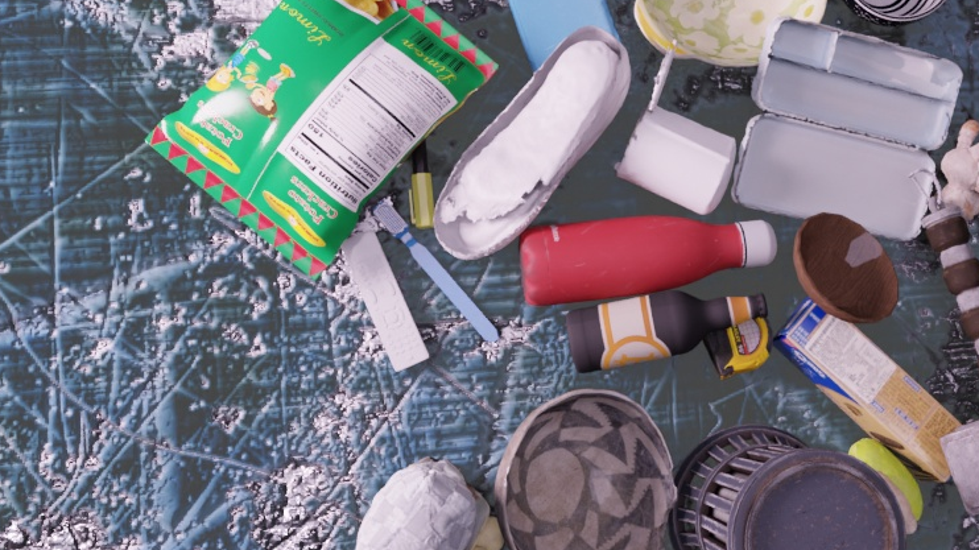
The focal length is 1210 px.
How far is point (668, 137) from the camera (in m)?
1.07
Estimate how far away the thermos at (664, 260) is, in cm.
112.2
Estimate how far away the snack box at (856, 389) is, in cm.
114.9
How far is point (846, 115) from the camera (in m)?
1.14
